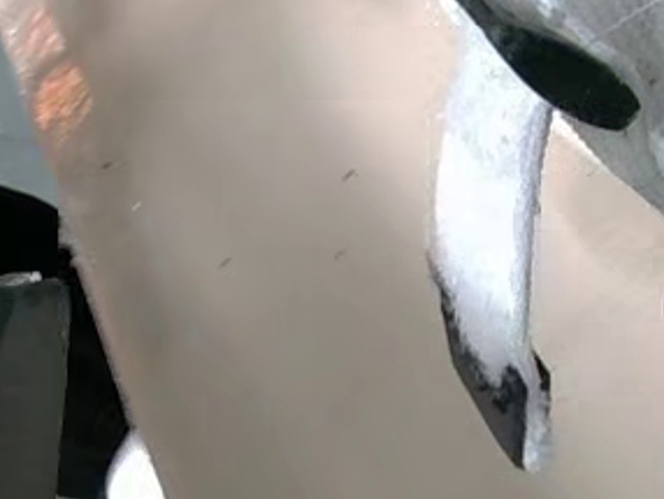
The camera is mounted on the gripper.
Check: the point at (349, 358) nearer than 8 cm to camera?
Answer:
no
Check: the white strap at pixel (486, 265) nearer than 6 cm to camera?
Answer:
no
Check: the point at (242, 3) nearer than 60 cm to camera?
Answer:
yes
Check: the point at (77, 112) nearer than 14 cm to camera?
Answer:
no
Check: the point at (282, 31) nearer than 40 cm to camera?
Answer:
yes
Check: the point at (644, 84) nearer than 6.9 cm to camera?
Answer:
no
